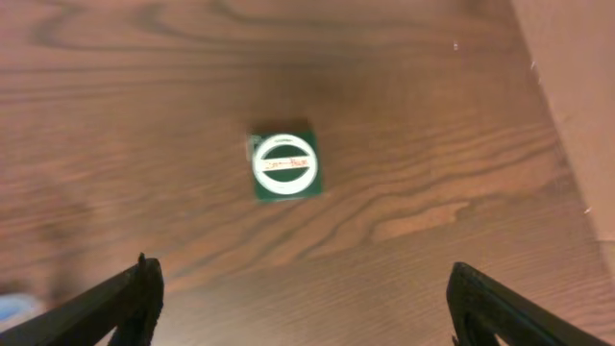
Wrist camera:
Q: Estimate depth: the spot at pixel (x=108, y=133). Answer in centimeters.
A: 29.0
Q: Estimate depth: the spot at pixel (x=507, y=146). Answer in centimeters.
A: 37.5
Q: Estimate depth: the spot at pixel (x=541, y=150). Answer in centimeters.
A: 38.5
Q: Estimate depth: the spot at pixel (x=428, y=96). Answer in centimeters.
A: 36.7
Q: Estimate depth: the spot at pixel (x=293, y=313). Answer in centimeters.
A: 29.0
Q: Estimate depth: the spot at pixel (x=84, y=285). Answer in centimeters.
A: 26.3
